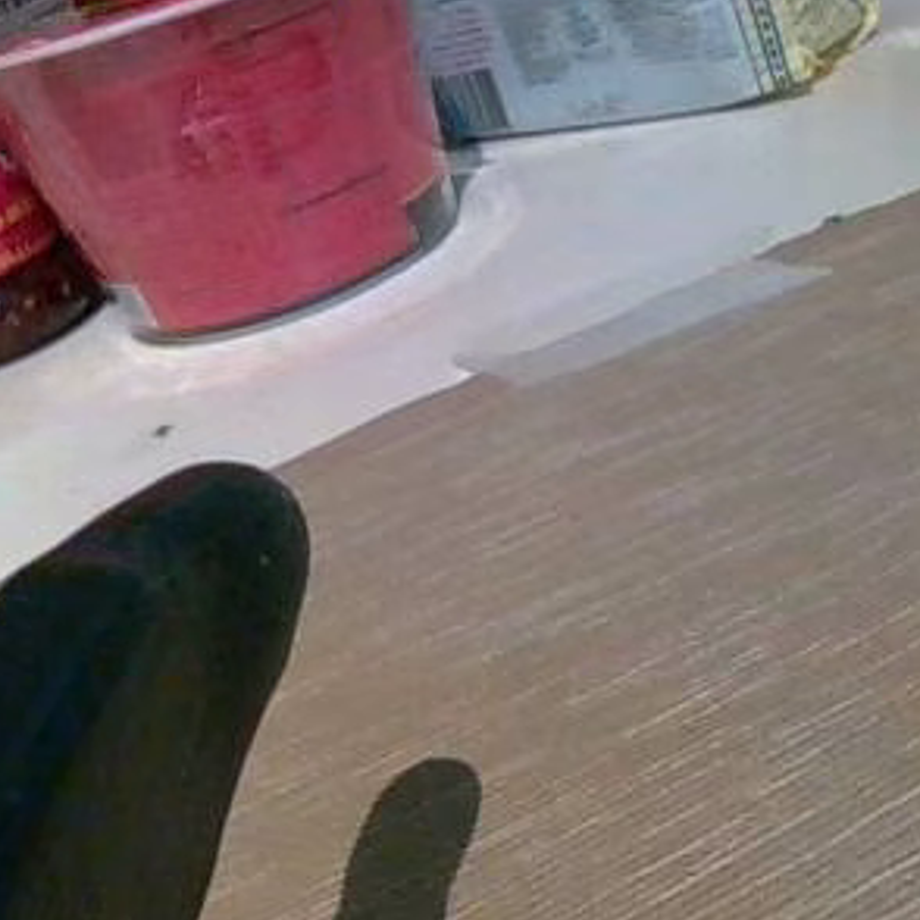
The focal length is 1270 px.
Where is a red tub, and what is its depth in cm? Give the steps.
Location: (230, 142)
Edge pixels: (54, 207), (421, 82)
Span in the image = √((421 - 54)² + (207 - 82)²) = 388 px
Actual span ≈ 10.2 cm
Depth = focal length × actual span / span in the image = 1270 × 10.2 / 388 = 33.4 cm
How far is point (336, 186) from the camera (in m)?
0.328
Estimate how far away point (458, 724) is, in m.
0.171
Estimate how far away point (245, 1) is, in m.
0.299
